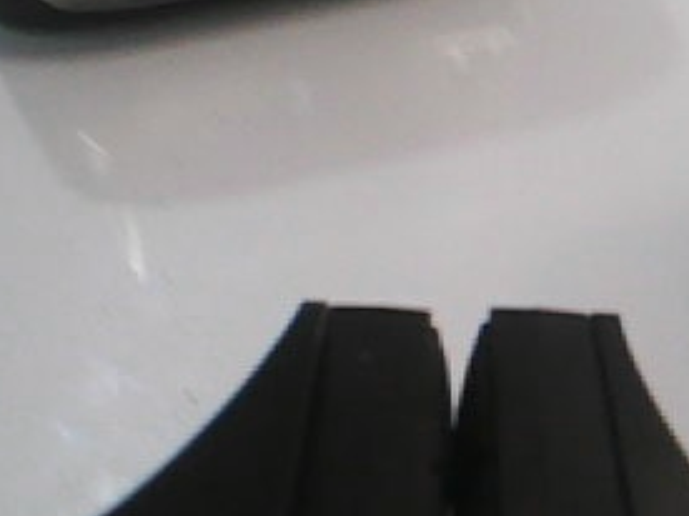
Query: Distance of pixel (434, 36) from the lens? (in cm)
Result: 53.7
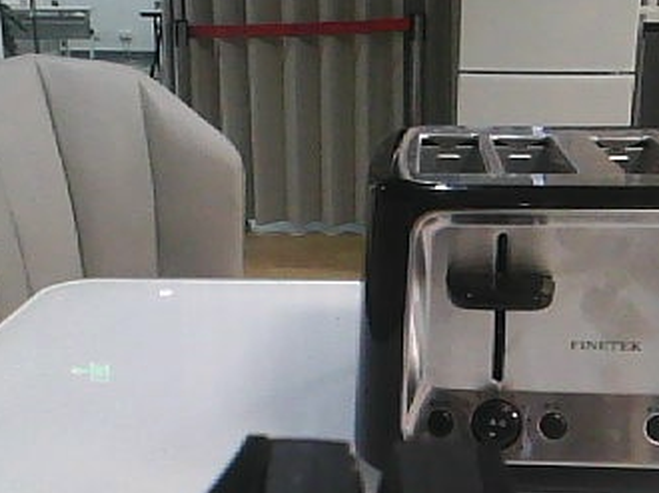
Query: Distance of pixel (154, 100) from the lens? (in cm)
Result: 146.1
